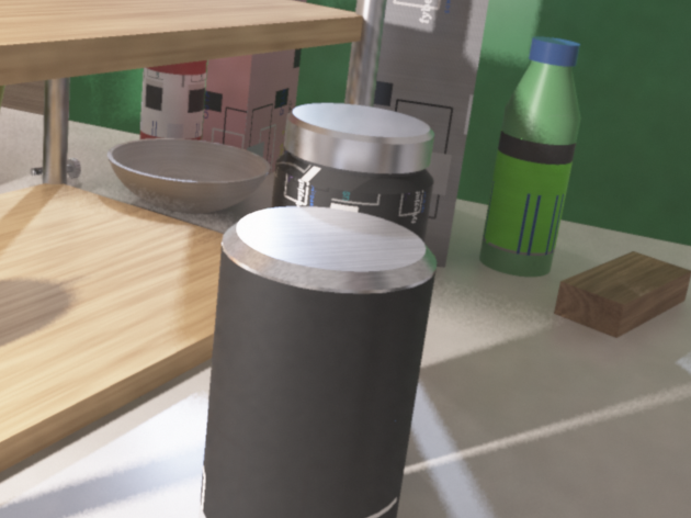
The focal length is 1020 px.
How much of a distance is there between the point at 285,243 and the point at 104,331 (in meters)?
0.21

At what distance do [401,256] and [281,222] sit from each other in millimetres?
42

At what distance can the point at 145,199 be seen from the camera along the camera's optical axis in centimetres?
68.9

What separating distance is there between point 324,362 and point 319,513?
50 millimetres

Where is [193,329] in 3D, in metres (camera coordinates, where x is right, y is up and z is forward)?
(-0.073, -0.034, 0.495)

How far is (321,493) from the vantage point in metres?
0.30

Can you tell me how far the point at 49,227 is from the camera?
1.983 feet

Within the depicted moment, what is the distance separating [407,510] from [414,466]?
0.108 ft

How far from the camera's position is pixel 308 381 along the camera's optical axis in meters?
0.29

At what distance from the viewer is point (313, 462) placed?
301 mm

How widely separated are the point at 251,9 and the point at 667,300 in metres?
0.32

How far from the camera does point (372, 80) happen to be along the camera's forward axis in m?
0.55

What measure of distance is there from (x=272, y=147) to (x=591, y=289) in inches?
12.43

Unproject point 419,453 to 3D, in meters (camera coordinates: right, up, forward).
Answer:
(0.032, -0.083, 0.436)

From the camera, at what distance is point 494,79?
1039 mm

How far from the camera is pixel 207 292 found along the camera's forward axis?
1.774ft

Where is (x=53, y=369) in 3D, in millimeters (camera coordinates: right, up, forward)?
(-125, -47, 441)

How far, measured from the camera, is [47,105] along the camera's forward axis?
2.183 feet
